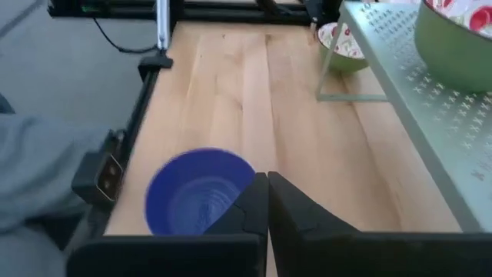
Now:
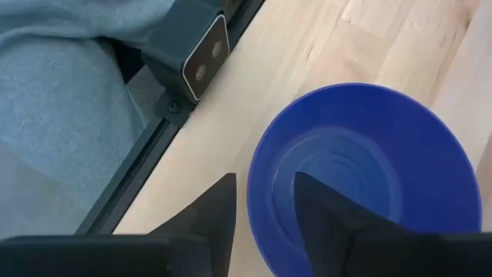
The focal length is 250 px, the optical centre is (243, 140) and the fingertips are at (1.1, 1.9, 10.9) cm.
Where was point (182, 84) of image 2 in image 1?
[99, 193]
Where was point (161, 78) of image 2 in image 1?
[86, 197]
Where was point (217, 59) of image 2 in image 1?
[116, 175]
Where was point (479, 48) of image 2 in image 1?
[251, 115]
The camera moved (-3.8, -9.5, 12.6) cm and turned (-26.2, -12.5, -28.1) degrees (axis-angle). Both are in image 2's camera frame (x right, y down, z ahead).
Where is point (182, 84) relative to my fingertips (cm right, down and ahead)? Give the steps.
In image 1: (99, 193)
Lens distortion: small
Corrected for the turn = (99, 193) rotated by (26.2, 12.5, 28.1) degrees = (177, 21)
Shift in y = 21 - 84 = -63 px
Pixels from centre = 21 - 140 = -119 px
Depth = (focal length × move down - pixels from centre × move ahead) / shift = (250 × (-9.5) - (-119) × 12.6) / (-63) = (-2375 - (-1499.4)) / (-63) = -875.6 / (-63) = 13.9 cm
Right of the camera = (x - centre x) × depth / focal length = (182 - 243) × 13.9 / 250 = -3.4 cm
Down from the camera = (y - centre y) × depth / focal length = (84 - 140) × 13.9 / 250 = -3.1 cm
From the fingertips = (right, down, depth) - fingertips = (-3.4, -3.1, 13.9) - (1.1, 1.9, 10.9) = (-4.5, -5.0, 3.0) cm
Is that point where the fingertips would close? no
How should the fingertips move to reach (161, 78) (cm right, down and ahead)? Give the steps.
In image 1: (86, 197)
Lens distortion: small
Corrected for the turn = (86, 197) rotated by (26.2, 12.5, 28.1) degrees = (165, 19)
Shift in y = 19 - 78 = -59 px
Pixels from centre = 19 - 140 = -121 px
Depth = (focal length × move down - pixels from centre × move ahead) / shift = (250 × (-9.5) - (-121) × 12.6) / (-59) = (-2375 - (-1524.6)) / (-59) = -850.4 / (-59) = 14.4 cm
Right of the camera = (x - centre x) × depth / focal length = (161 - 243) × 14.4 / 250 = -4.7 cm
Down from the camera = (y - centre y) × depth / focal length = (78 - 140) × 14.4 / 250 = -3.6 cm
From the fingertips = (right, down, depth) - fingertips = (-4.7, -3.6, 14.4) - (1.1, 1.9, 10.9) = (-5.8, -5.5, 3.5) cm
Is that point where the fingertips would close? no
